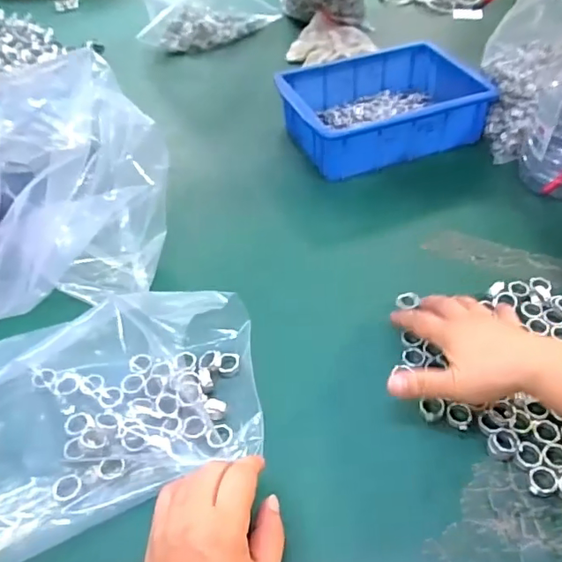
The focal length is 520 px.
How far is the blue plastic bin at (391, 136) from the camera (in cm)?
69.1
